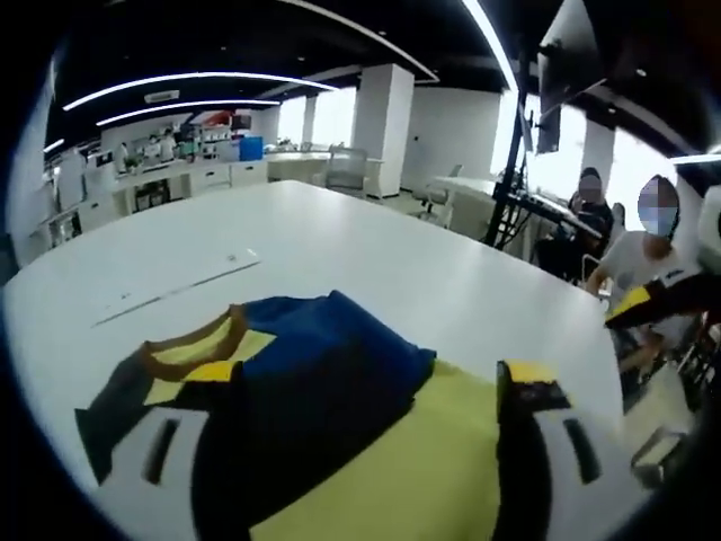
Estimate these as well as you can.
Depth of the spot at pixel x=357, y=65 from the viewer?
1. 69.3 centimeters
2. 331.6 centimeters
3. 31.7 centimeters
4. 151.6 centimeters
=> 2
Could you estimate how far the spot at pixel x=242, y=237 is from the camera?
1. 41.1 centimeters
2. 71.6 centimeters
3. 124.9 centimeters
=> 1
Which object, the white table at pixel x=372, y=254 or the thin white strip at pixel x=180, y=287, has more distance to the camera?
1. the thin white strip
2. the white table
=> 2
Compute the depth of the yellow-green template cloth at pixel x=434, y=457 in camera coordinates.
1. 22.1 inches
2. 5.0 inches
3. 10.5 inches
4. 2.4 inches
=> 2
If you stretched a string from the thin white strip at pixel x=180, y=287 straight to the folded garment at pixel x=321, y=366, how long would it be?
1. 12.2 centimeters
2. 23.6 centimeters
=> 2
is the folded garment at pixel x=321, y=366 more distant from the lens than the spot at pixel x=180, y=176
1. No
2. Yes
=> 1
